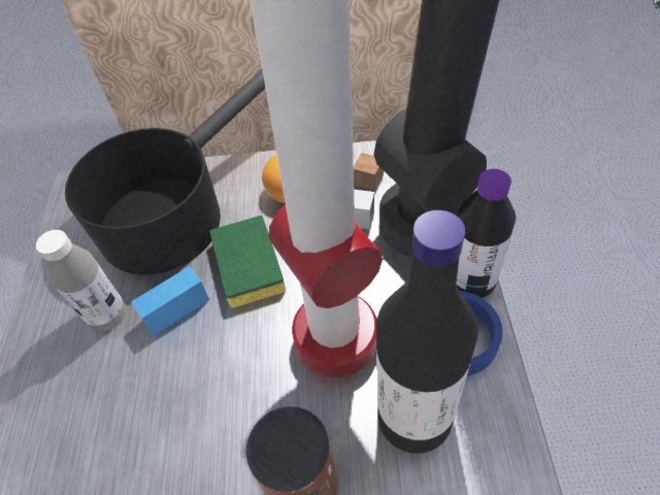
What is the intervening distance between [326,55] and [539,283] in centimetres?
150.7

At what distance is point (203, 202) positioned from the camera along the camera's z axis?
0.680 meters

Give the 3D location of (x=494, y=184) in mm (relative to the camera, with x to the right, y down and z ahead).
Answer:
(156, -60, 528)

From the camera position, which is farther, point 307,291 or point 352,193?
point 307,291

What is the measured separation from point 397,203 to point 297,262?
0.876ft

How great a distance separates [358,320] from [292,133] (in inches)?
10.55

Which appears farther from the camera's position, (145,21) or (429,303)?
(145,21)

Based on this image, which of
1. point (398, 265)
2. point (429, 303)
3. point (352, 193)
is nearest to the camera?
point (429, 303)

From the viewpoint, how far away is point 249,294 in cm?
65.0

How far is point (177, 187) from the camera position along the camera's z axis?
2.581ft

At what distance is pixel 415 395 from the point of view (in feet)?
1.427

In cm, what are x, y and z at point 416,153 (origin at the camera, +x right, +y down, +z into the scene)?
(9.1, -10.0, 58.8)

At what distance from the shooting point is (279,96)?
0.337 m

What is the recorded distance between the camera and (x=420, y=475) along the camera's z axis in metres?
0.533

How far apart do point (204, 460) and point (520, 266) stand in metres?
1.360

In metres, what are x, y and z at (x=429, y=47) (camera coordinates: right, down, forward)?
(0.089, -0.179, 0.500)

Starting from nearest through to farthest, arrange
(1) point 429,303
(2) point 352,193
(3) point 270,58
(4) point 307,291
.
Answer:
(3) point 270,58 → (1) point 429,303 → (2) point 352,193 → (4) point 307,291

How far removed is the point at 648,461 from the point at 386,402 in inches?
46.47

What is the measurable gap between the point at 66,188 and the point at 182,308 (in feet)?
0.671

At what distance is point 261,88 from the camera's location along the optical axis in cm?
74.3

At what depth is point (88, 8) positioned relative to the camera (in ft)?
3.047

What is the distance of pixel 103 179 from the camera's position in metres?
0.743
